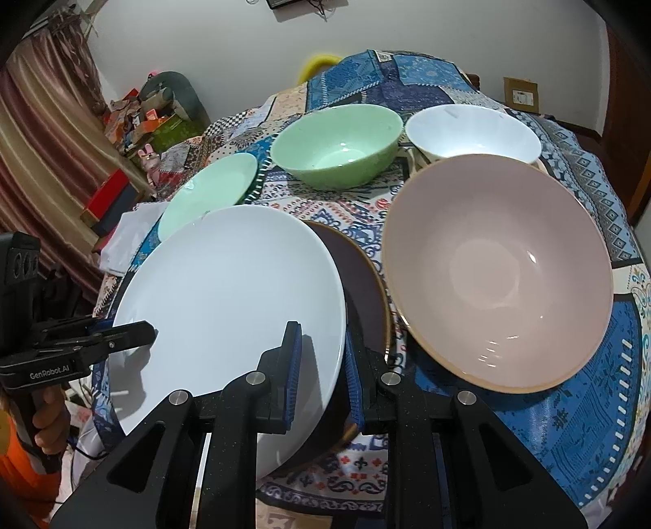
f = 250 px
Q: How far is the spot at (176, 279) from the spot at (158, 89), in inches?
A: 73.3
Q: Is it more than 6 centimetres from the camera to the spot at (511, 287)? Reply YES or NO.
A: YES
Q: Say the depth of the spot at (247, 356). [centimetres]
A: 14.0
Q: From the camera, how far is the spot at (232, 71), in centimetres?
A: 118.6
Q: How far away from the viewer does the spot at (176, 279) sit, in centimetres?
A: 18.3
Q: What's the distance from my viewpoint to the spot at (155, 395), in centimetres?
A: 13.2
